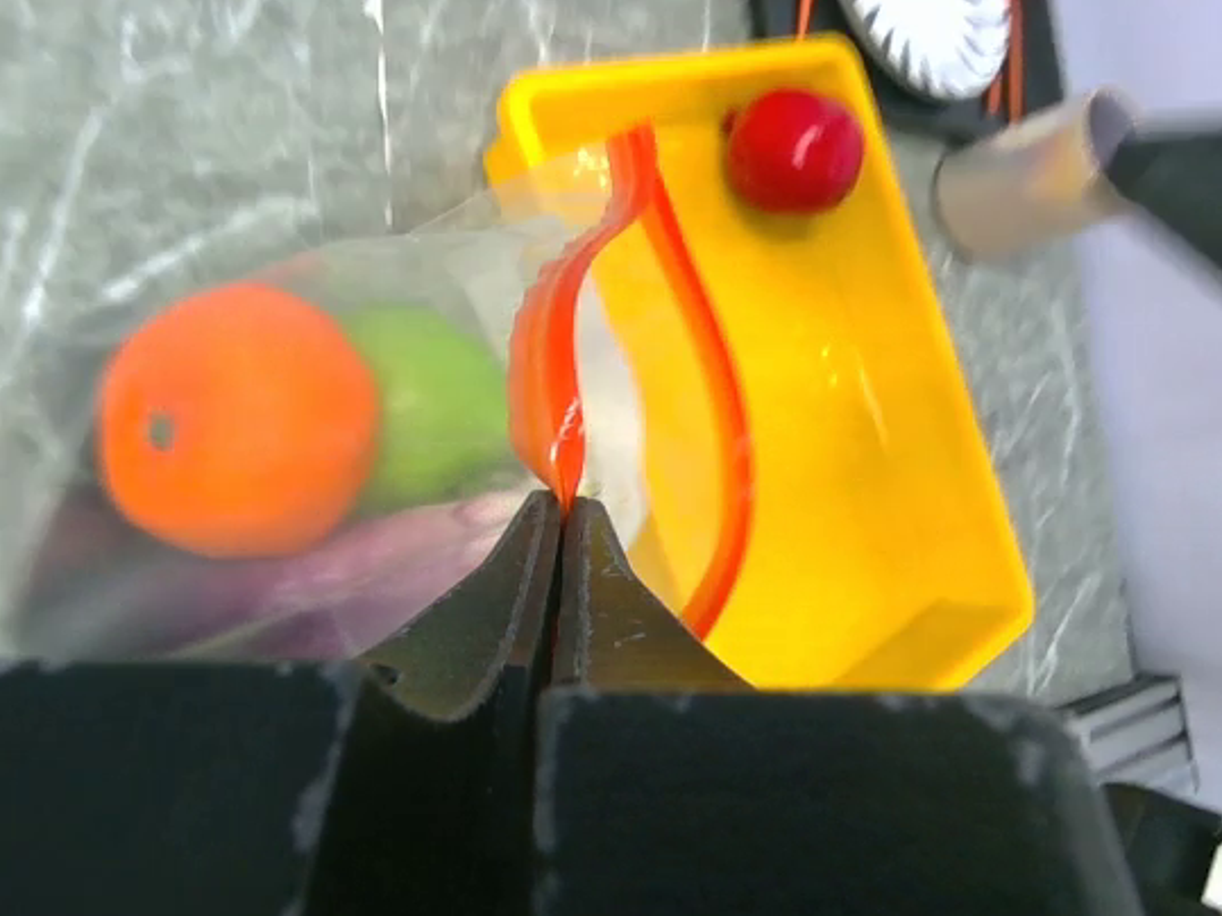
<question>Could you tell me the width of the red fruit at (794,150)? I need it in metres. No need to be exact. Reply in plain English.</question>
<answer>The real width of the red fruit at (794,150) is roughly 0.08 metres.</answer>
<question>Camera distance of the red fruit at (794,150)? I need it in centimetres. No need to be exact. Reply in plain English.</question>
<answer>The red fruit at (794,150) is at a depth of 48 centimetres.</answer>
